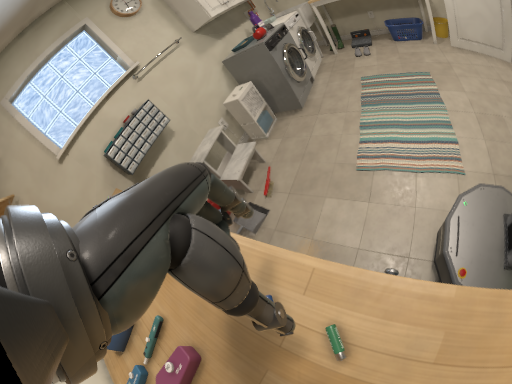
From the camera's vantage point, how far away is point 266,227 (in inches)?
58.62

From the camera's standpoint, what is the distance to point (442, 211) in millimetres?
821

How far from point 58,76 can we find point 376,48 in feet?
11.452

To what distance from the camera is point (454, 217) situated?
23.26 inches

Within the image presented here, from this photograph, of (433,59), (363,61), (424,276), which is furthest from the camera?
(363,61)

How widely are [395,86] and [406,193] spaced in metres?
1.198

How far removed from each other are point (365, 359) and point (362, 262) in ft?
3.163

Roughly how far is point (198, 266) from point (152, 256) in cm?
2.4

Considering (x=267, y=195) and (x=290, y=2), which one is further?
(x=290, y=2)

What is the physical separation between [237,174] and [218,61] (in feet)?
4.275

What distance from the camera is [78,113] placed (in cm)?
101.7

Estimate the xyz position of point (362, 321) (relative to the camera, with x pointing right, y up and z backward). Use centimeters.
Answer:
(13.1, -15.9, -19.1)

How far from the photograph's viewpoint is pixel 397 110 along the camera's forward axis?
4.363 feet

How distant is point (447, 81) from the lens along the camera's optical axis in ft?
3.664

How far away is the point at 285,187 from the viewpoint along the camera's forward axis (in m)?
1.594

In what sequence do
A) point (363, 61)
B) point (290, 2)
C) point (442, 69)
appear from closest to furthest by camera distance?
point (442, 69)
point (363, 61)
point (290, 2)

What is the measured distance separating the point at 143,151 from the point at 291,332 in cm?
149.0

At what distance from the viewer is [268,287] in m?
0.289

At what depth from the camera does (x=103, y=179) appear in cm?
119.5

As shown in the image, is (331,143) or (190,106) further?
(190,106)

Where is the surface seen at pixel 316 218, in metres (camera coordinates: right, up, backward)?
(0.401, -0.175, -1.301)

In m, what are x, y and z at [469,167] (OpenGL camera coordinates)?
(1.379, 0.158, -0.787)
